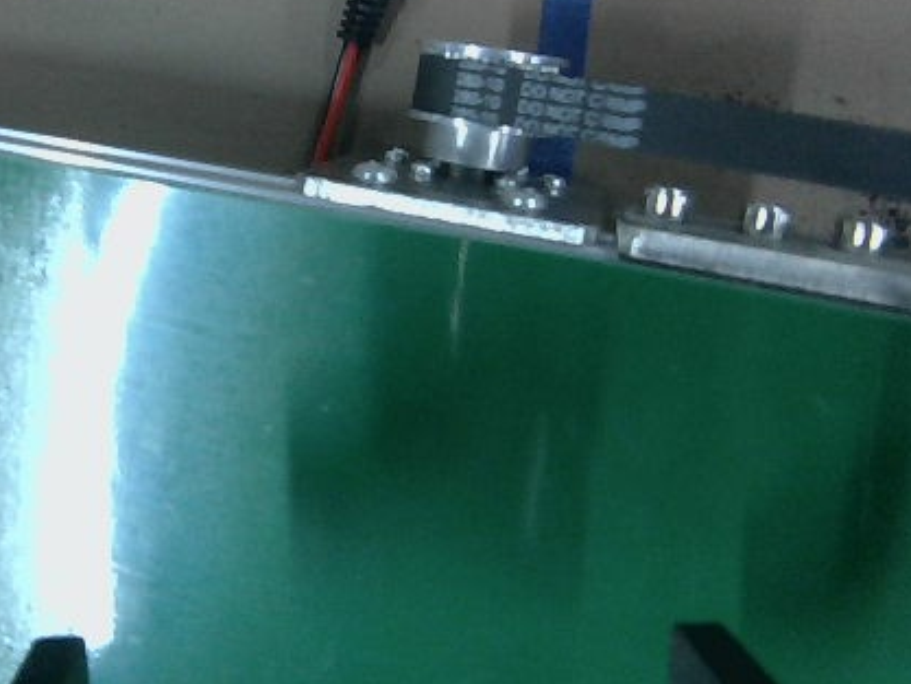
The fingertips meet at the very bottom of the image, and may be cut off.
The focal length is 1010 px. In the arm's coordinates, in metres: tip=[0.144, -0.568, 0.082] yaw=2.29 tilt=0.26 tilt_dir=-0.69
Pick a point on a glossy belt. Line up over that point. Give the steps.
Glossy belt: at (468, 479)
Going straight down, the gripper lands at: (390, 613)
Error right in the picture ≈ 0.013 m
Error up in the picture ≈ 0.026 m
Picture right, in the arm's axes = (cos(yaw), sin(yaw)) = (cos(2.29), sin(2.29)) = (-0.659, 0.752)
Picture up, in the arm's axes = (-sin(yaw), cos(yaw)) = (-0.752, -0.659)
Move = error right * picture right + error up * picture up = 0.013 * (-0.659, 0.752) + 0.026 * (-0.752, -0.659) = (-0.028, -0.007) m
Goal = tip + move = (0.144, -0.568) + (-0.028, -0.007) = (0.116, -0.575) m
Length of the move = sqrt((-0.028)^2 + (-0.007)^2) = 0.029 m
Lined up before moving (within 0.02 m)? 0.029 >= 0.02, so no
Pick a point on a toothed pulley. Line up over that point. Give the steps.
Toothed pulley: at (475, 145)
Going straight down, the gripper lands at: (390, 613)
Error right in the picture ≈ 0.012 m
Error up in the picture ≈ 0.080 m
Picture right, in the arm's axes = (cos(yaw), sin(yaw)) = (cos(2.29), sin(2.29)) = (-0.659, 0.752)
Picture up, in the arm's axes = (-sin(yaw), cos(yaw)) = (-0.752, -0.659)
Move = error right * picture right + error up * picture up = 0.012 * (-0.659, 0.752) + 0.080 * (-0.752, -0.659) = (-0.068, -0.044) m
Goal = tip + move = (0.144, -0.568) + (-0.068, -0.044) = (0.076, -0.612) m
Length of the move = sqrt((-0.068)^2 + (-0.044)^2) = 0.081 m
Lined up before moving (within 0.02 m)? 0.081 >= 0.02, so no
